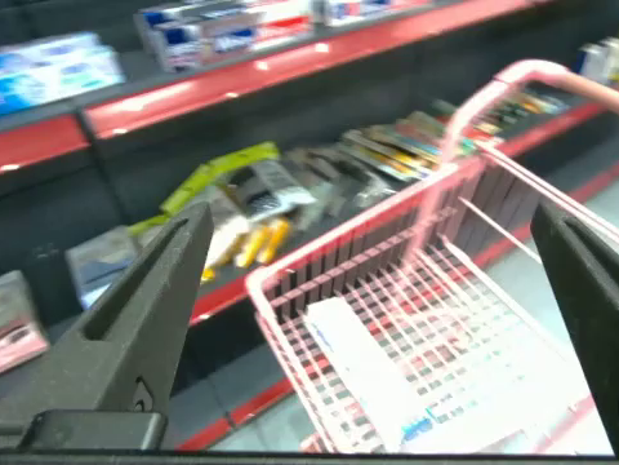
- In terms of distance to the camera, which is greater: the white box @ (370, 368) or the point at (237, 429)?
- It's the point at (237, 429).
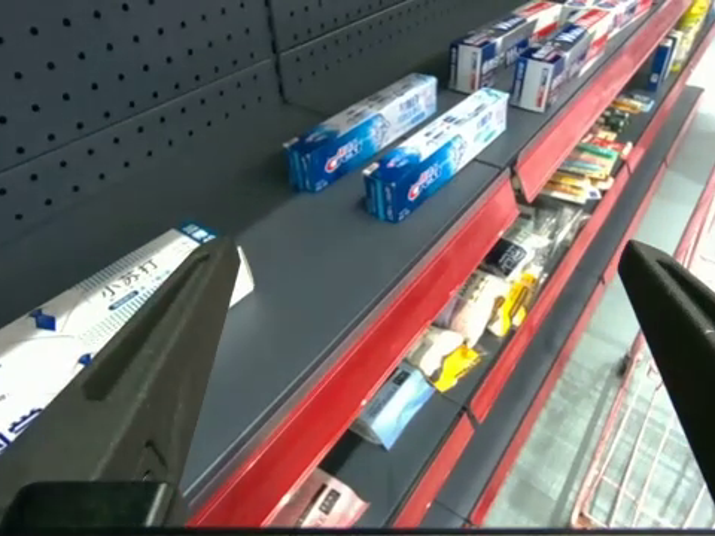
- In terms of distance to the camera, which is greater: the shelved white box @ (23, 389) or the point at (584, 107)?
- It's the point at (584, 107).
